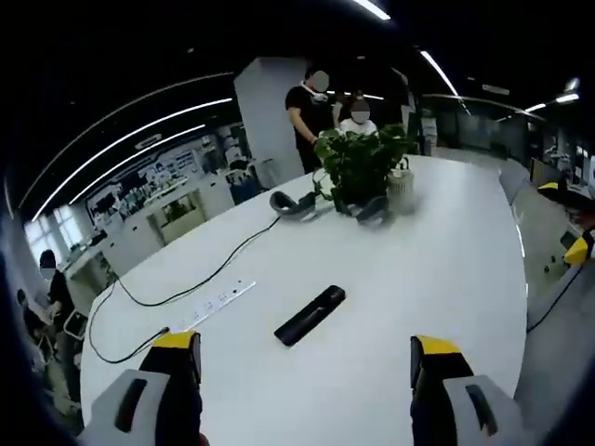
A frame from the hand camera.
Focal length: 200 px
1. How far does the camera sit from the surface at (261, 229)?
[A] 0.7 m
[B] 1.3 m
A
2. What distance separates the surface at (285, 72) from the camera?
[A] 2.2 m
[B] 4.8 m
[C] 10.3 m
A
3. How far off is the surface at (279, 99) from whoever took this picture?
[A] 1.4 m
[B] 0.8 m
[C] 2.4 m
C
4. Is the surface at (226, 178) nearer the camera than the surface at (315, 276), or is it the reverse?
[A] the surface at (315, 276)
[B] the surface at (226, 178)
A
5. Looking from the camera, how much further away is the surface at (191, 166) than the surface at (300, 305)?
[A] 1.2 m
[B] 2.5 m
B
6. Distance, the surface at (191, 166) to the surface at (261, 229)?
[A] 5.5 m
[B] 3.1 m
B
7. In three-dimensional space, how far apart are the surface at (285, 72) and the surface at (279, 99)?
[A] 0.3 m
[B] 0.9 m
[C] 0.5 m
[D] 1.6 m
C
